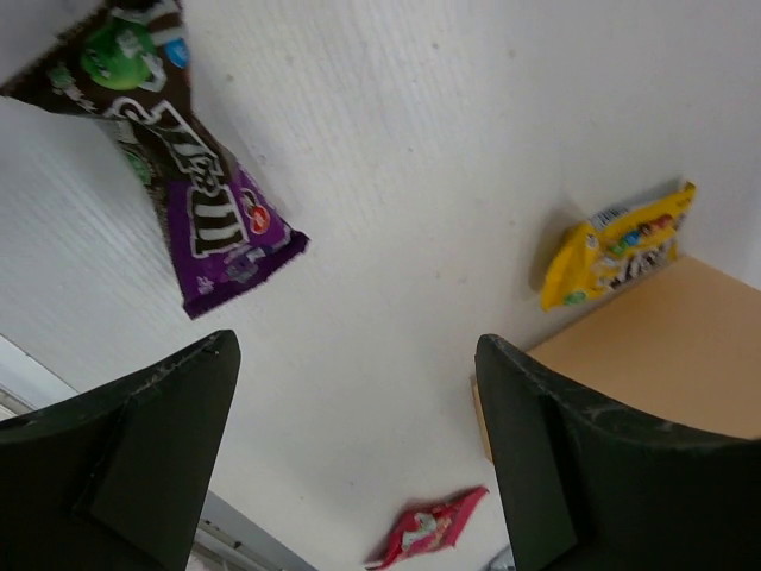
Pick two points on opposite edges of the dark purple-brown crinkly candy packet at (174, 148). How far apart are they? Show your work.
True size ≈ 10.8 cm
Edge pixels: (72, 26), (276, 271)
Size in pixels = sqrt((276 - 72)^2 + (271 - 26)^2) = 319 px
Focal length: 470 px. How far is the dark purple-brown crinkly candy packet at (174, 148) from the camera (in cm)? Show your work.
Depth = focal length * true size / size in pixels = 470 * 10.8 / 319 = 15.9 cm
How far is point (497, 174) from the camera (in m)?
0.257
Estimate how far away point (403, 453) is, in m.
0.353
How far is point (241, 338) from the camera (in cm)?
24.4
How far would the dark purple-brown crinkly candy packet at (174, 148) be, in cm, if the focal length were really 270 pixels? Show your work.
Depth = focal length * true size / size in pixels = 270 * 10.8 / 319 = 9.1 cm
